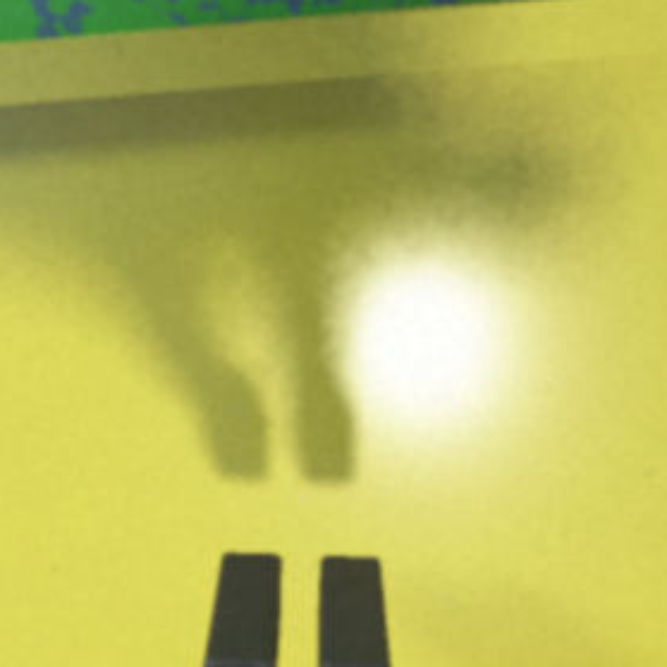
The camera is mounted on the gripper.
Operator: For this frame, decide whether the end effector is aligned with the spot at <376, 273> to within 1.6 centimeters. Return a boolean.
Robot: False
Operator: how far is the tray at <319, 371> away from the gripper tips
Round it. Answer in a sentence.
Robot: The tray is 3 centimeters away.
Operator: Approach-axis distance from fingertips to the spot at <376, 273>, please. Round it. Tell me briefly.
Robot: 2 centimeters along the approach axis.
